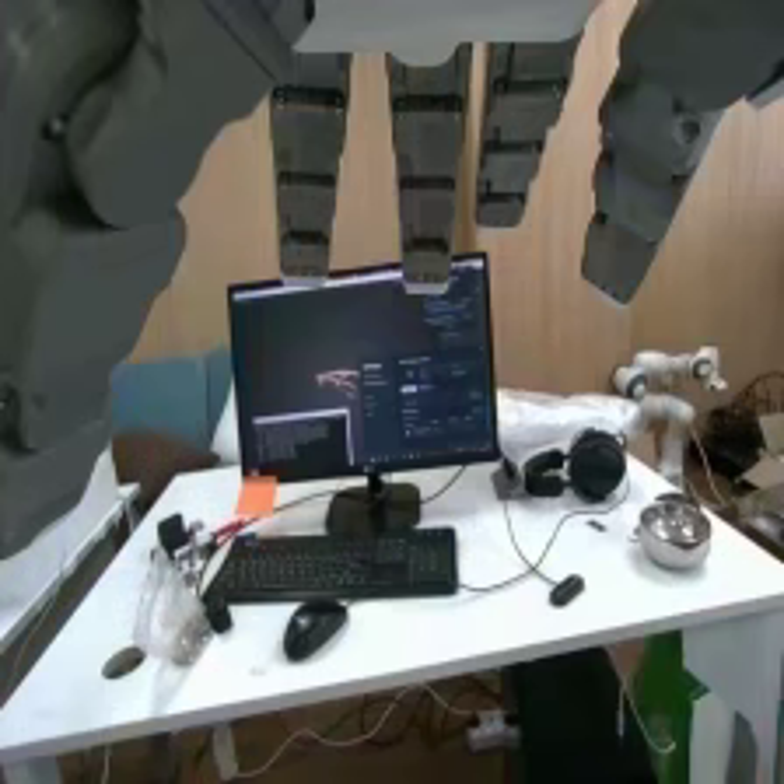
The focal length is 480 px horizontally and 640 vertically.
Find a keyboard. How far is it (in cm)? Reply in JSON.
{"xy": [337, 565], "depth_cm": 86.7}
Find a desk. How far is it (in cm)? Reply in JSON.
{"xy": [439, 628], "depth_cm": 72.9}
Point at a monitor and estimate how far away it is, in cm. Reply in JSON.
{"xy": [365, 372], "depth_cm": 99.7}
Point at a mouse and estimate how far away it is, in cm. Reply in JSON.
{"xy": [316, 628], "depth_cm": 71.2}
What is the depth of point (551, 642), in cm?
69.0
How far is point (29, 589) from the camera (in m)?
0.894
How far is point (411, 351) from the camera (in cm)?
99.3
